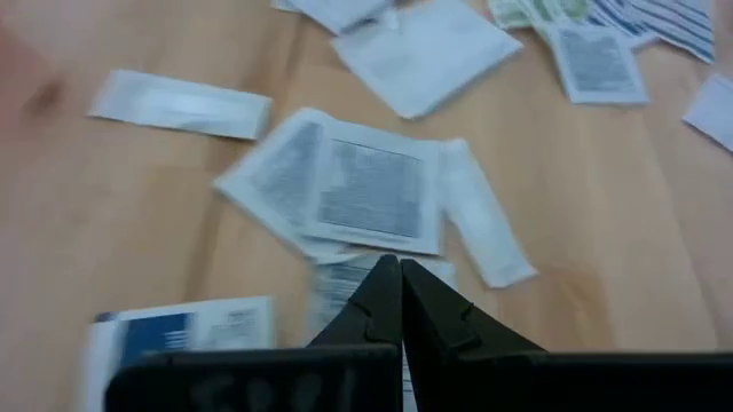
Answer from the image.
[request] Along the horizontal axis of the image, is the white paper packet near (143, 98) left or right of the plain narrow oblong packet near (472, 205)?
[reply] left
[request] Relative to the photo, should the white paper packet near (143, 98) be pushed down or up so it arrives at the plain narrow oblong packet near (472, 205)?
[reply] down
